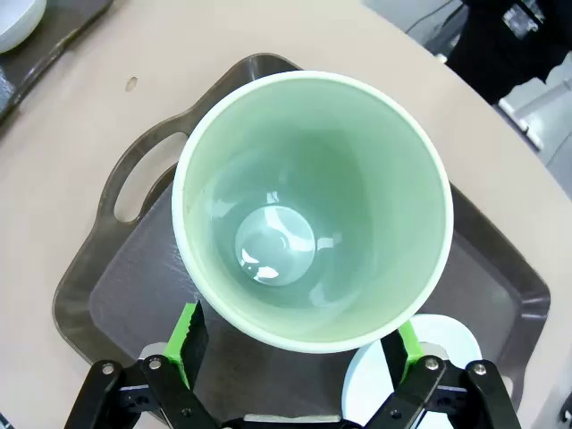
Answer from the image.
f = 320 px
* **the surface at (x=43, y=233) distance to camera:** 0.23 m
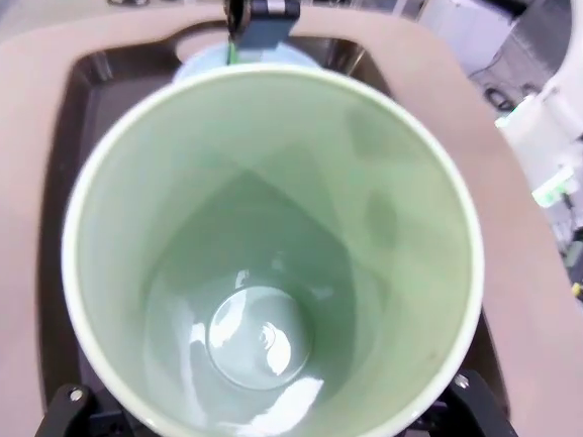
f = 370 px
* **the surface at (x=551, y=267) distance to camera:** 0.30 m
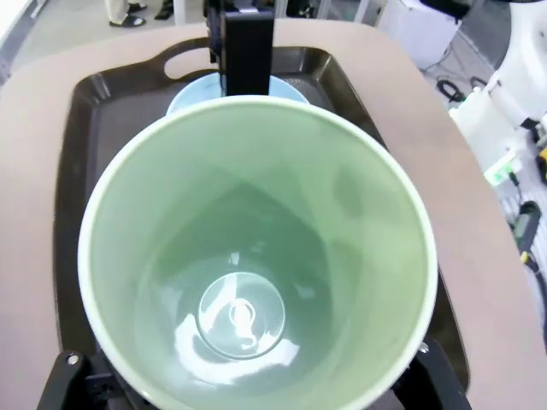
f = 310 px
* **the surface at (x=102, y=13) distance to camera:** 1.88 m
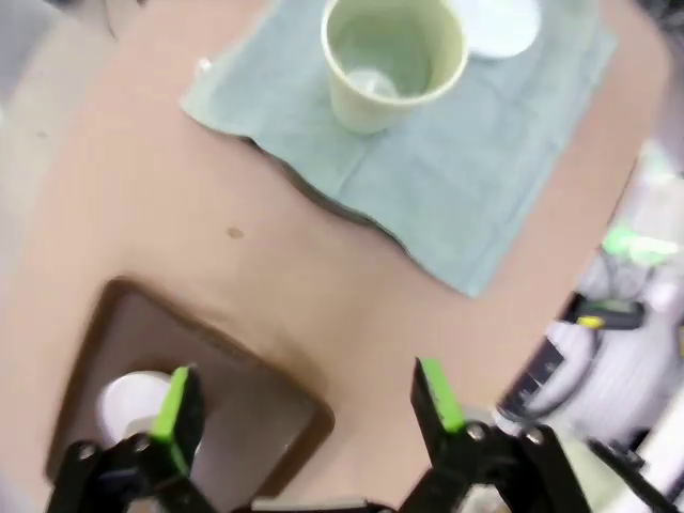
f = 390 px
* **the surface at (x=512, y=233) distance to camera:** 0.39 m
